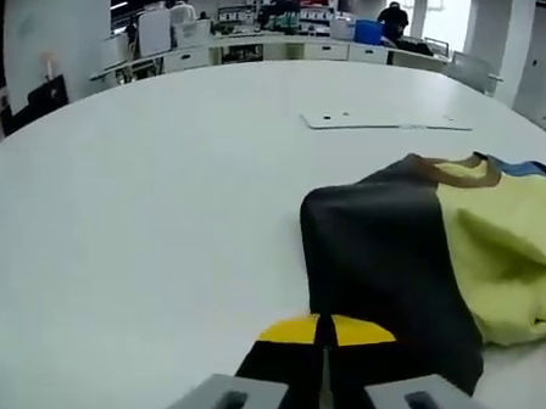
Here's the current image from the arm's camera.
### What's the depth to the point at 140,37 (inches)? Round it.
Depth: 58 in.

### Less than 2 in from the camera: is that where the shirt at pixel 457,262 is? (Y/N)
N

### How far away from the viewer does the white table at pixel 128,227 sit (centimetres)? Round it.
I'd say 18 cm.

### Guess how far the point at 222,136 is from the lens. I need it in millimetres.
I'd say 295 mm.

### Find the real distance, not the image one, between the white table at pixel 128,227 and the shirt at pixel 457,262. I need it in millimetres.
The distance is about 224 mm.

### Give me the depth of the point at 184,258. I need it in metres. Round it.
Close to 0.16 m.

